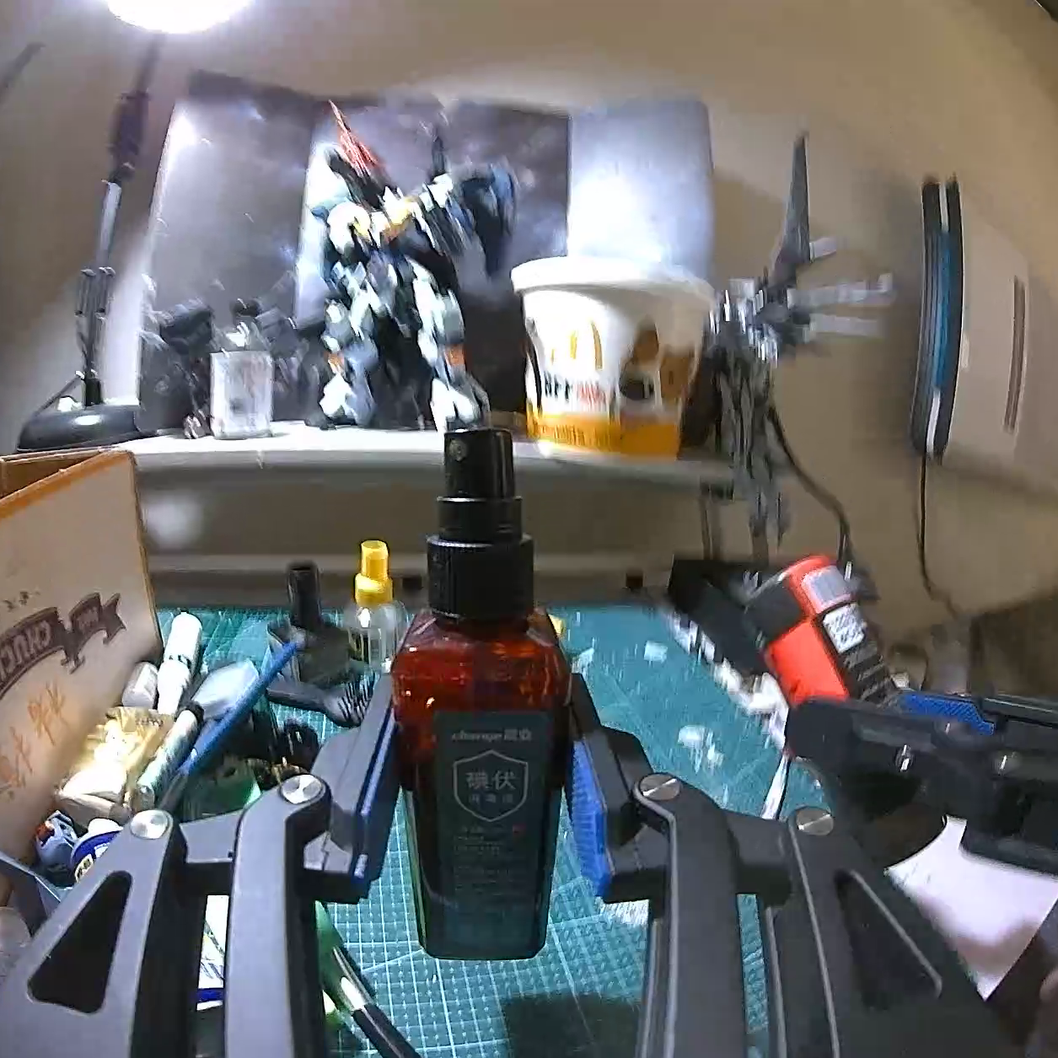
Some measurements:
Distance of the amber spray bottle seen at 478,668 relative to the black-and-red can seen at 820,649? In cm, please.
9.8 cm
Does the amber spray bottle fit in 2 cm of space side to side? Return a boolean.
False
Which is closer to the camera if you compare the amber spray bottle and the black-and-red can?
The amber spray bottle
